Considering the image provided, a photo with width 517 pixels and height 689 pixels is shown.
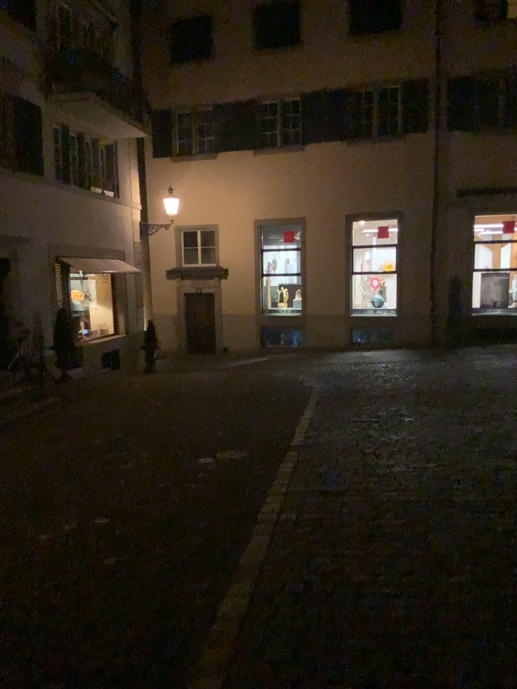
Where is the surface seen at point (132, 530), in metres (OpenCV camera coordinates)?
(-0.86, 1.33, 3.93)

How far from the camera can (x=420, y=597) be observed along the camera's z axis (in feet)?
9.64

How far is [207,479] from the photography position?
4980mm

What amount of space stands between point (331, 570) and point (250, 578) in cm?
47

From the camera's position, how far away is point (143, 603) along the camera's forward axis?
299 cm

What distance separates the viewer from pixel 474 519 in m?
3.94

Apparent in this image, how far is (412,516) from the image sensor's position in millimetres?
4023

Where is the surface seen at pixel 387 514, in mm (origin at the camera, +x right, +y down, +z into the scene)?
(934, 1270, 4098)

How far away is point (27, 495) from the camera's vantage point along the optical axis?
14.8 ft

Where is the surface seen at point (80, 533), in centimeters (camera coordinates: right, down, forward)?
(-120, 133, 387)

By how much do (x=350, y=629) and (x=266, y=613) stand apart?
0.43 meters

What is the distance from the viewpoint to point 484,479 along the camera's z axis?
4730 mm

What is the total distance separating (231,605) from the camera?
2947mm

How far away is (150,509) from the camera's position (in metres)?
4.31
